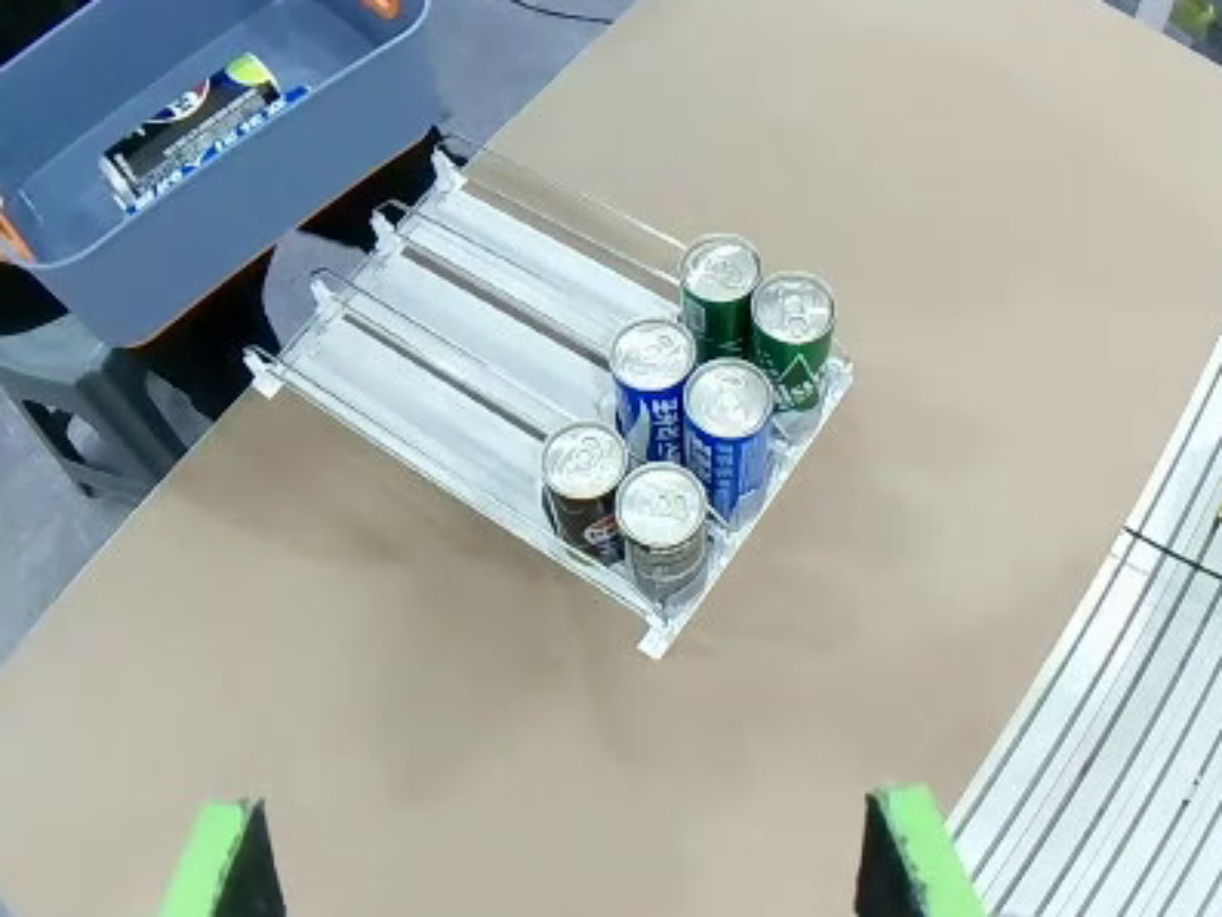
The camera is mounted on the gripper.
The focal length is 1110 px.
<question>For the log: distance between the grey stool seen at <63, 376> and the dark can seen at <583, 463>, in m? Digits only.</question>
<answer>1.089</answer>
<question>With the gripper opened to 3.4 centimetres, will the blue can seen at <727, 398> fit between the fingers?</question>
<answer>No.</answer>
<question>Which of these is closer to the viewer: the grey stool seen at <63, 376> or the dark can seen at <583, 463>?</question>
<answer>dark can</answer>
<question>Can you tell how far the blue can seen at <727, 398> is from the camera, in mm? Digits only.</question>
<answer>627</answer>
